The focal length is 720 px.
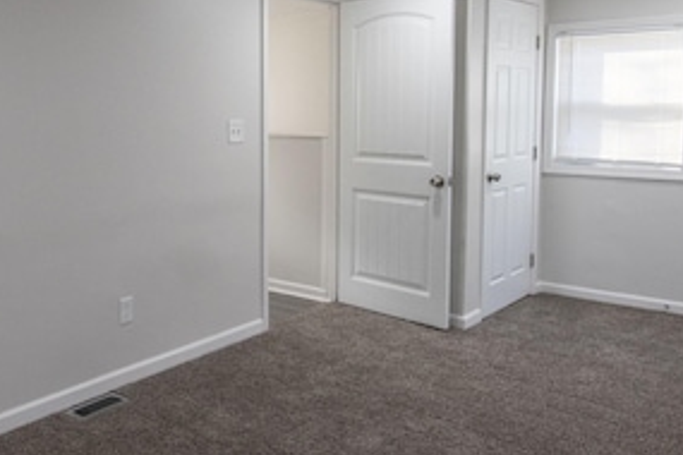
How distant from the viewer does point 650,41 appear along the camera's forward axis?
503 centimetres

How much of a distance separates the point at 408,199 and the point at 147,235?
1.75m

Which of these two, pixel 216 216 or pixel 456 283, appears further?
pixel 456 283

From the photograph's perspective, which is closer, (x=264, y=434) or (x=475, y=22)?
(x=264, y=434)

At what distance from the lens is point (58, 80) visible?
287 centimetres

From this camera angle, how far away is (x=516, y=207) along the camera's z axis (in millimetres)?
5131

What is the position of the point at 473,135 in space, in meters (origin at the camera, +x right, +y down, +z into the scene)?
(0.73, -0.55, 4.50)

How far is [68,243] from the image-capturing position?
9.88ft

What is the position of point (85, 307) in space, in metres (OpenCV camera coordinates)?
(-1.16, 0.37, 3.13)

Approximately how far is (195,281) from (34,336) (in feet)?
3.34

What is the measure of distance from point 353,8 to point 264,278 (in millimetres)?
1795

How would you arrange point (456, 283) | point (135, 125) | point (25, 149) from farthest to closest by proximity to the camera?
point (456, 283) > point (135, 125) > point (25, 149)

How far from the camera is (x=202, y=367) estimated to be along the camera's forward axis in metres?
3.70

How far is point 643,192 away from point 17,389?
4060mm

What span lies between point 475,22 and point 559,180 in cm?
153

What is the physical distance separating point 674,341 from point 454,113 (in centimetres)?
176

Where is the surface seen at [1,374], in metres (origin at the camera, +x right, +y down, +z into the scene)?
(-1.40, 0.62, 2.79)

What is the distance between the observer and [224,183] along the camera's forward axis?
3866 mm

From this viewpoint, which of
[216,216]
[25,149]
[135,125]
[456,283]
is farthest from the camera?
[456,283]

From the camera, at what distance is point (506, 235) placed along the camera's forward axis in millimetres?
5027

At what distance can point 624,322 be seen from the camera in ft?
16.3

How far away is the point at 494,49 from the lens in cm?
458

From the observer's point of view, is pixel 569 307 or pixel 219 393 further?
pixel 569 307
